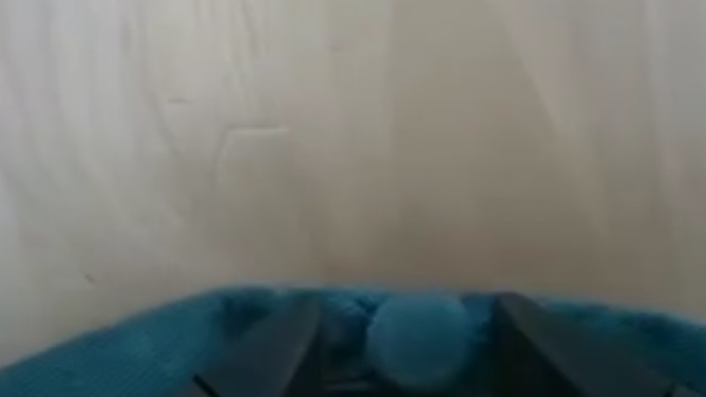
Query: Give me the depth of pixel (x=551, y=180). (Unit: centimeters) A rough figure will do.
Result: 12 cm.
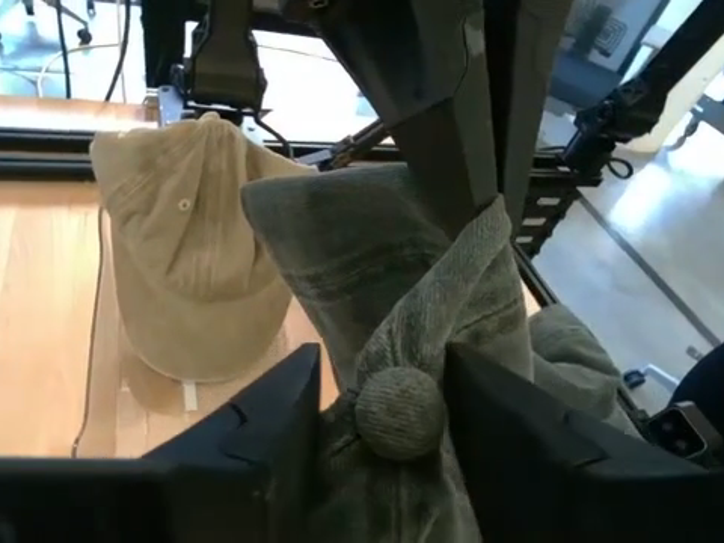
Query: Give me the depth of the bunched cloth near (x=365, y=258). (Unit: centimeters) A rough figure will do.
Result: 13 cm.
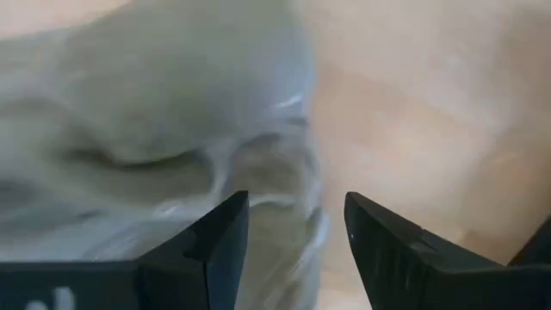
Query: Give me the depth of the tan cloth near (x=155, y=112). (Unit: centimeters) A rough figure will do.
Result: 11 cm.
